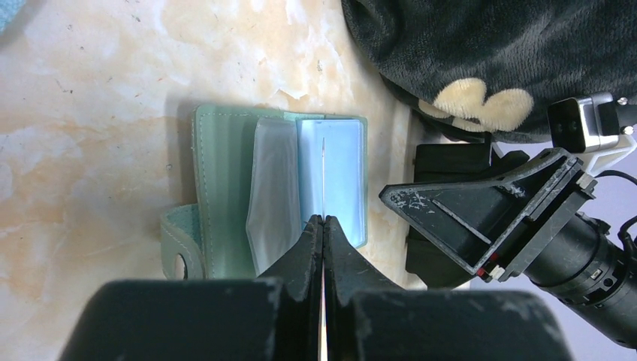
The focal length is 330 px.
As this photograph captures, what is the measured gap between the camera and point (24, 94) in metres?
0.097

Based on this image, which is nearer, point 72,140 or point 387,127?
point 72,140

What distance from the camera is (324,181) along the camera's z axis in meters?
0.212

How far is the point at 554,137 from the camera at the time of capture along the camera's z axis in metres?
0.265

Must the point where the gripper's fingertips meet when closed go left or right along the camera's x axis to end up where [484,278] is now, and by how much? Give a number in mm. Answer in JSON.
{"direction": "right", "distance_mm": 114}

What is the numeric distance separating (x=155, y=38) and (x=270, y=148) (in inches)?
2.52

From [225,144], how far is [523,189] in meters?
0.194

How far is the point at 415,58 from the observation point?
0.745 ft

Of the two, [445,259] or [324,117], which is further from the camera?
[445,259]

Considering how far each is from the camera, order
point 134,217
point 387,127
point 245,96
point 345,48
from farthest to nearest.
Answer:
point 387,127 > point 345,48 > point 245,96 > point 134,217

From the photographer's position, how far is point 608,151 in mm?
225

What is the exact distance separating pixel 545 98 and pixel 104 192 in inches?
11.70

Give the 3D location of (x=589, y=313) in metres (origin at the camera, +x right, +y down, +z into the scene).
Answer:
(0.190, 0.095, 0.230)

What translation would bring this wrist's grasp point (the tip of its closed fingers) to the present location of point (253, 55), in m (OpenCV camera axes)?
(-0.037, -0.085, 0.020)

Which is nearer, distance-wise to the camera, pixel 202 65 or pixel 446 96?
pixel 202 65

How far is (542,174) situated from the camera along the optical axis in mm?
214

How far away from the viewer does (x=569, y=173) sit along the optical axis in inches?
8.10

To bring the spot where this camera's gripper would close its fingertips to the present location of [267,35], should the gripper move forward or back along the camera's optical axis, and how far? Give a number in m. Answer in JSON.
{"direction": "forward", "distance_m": 0.028}

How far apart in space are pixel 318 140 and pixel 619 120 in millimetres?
207

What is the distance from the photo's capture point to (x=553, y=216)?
0.689ft

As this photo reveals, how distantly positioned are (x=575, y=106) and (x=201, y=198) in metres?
0.260

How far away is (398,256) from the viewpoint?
1.140ft

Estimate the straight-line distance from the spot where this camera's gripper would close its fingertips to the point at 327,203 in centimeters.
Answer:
6.7

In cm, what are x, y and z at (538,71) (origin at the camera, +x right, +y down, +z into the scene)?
(15.6, -7.9, 23.3)

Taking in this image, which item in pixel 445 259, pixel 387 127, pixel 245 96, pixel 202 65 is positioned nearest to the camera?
pixel 202 65

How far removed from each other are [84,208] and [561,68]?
29.0cm

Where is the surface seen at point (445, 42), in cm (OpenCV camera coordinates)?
(8.1, -9.2, 21.5)
